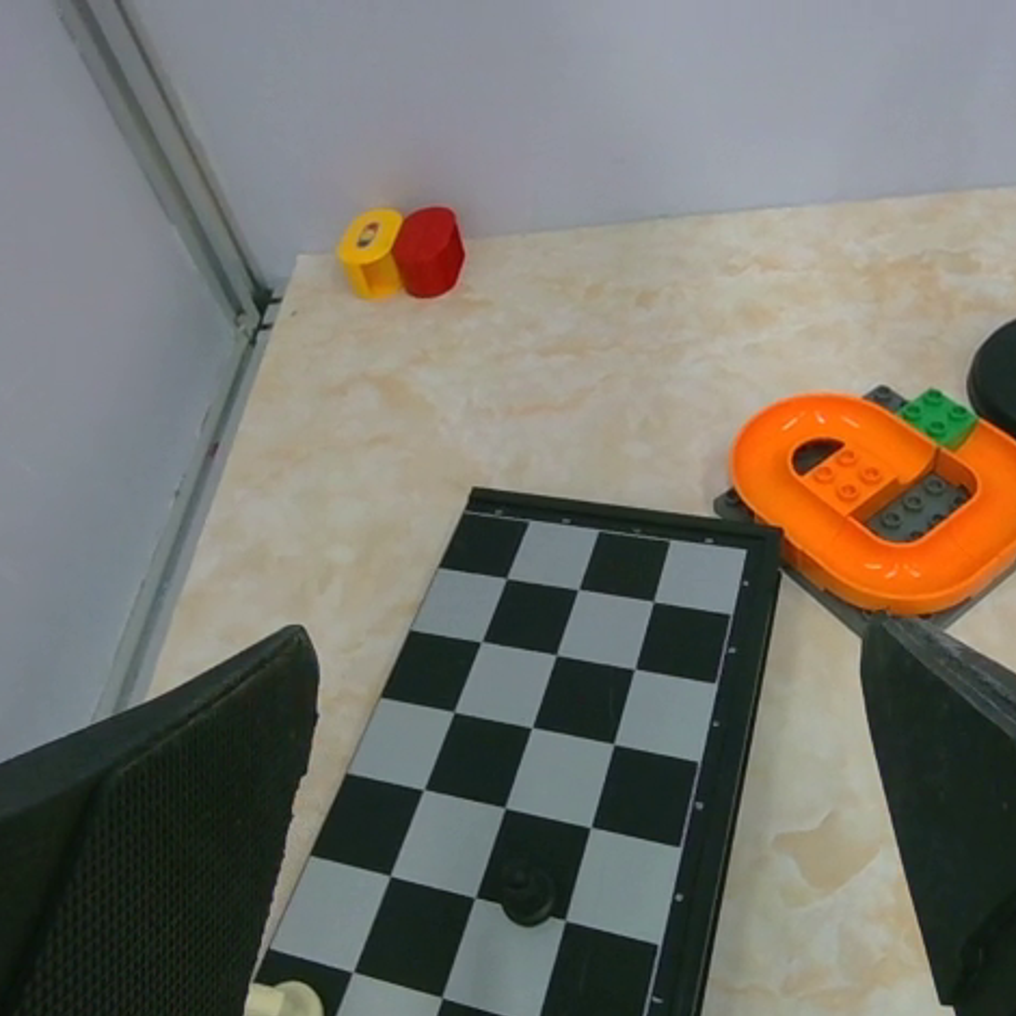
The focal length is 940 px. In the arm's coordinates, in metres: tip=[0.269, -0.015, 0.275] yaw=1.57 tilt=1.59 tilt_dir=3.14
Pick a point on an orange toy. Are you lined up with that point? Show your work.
Orange toy: at (913, 578)
Spot straight below the gripper: (681, 1007)
Gap right in the image ≈ 0.116 m
Gap up in the image ≈ 0.178 m
Image right, in the arm's axes = (cos(yaw), sin(yaw)) = (cos(1.57), sin(1.57)) = (0.001, 1.000)
Image up, in the arm's axes = (-sin(yaw), cos(yaw)) = (-1.000, 0.001)
Move = gap right × image right + gap up × image up = 0.116 × (0.001, 1.000) + 0.178 × (-1.000, 0.001) = (-0.178, 0.116) m
Goal = tip + move = (0.269, -0.015) + (-0.178, 0.116) = (0.091, 0.101) m
Length of the move = √((-0.178)² + 0.116²) = 0.212 m
Lined up (within 0.02 m)? 0.212 ≥ 0.02, so no
